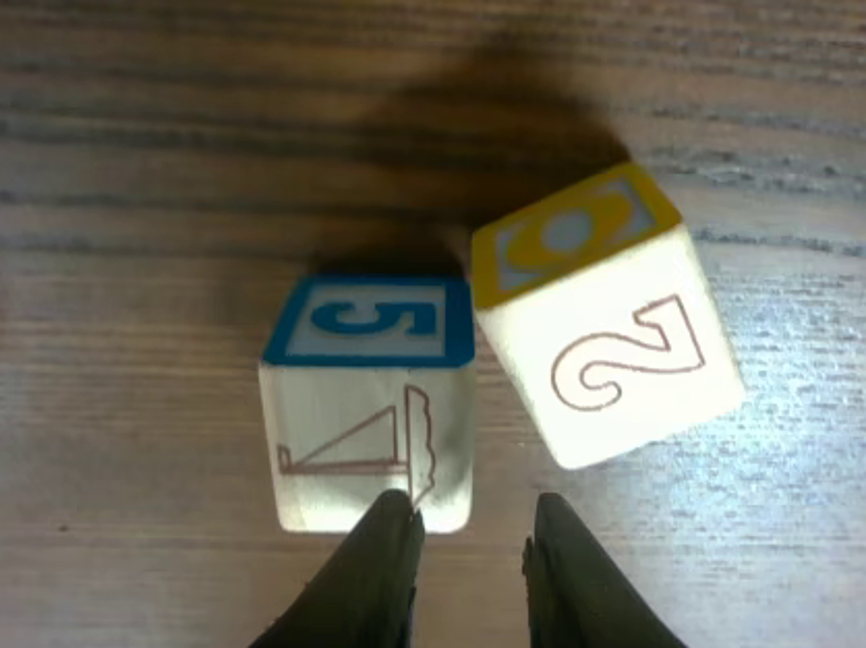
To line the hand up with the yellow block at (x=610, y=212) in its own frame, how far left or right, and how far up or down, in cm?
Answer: 2.1 cm to the right / 4.0 cm up
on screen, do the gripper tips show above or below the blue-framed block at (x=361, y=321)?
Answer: below
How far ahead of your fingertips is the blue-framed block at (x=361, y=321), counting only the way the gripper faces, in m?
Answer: about 0.019 m
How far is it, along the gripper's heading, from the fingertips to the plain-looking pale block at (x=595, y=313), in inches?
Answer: about 0.3 in
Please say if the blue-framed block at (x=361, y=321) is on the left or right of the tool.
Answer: left
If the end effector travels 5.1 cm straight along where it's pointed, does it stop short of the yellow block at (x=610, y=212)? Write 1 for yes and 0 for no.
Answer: 0
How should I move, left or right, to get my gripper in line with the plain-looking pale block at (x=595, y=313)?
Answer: right
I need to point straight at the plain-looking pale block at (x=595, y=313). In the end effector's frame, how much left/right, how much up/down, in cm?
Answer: 1.7 cm to the right / 3.0 cm up
